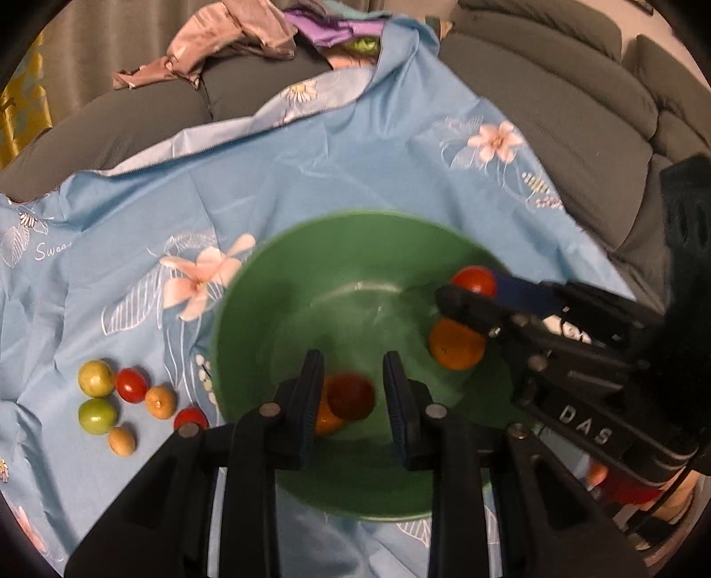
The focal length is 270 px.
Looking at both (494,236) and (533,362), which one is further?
(494,236)

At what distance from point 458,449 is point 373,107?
0.582 meters

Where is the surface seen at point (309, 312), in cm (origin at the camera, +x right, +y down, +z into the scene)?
(-3.9, 1.8, 22.3)

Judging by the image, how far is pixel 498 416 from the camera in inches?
5.89

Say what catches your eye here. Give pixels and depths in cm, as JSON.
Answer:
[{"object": "grey sofa", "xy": [555, 111], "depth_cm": 40.8}, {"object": "light-blue floral cloth", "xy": [365, 155], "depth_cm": 43.1}, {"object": "blurred red tomato", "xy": [350, 395], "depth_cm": 13.6}, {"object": "orange fruit", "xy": [326, 420], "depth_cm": 14.5}, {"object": "loose small round fruits", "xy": [132, 385], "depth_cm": 15.3}, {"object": "green plastic bowl", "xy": [355, 276], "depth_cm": 24.0}]

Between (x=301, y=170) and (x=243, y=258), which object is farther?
(x=301, y=170)

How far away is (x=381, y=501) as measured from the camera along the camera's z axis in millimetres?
102

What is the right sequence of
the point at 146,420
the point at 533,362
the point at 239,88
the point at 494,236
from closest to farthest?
the point at 533,362 < the point at 146,420 < the point at 494,236 < the point at 239,88

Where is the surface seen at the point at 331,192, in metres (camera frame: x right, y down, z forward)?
(-0.034, -0.132, 0.348)

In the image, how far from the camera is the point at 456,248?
0.208 metres

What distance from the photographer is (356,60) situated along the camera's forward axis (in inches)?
17.65

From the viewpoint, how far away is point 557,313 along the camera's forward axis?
117 millimetres

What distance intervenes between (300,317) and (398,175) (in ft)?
0.981

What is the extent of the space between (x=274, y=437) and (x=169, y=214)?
355 mm

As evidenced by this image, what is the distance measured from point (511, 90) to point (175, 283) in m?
0.749

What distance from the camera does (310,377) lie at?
96mm

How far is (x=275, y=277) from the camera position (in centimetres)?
18.9

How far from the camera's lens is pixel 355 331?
22.5 cm
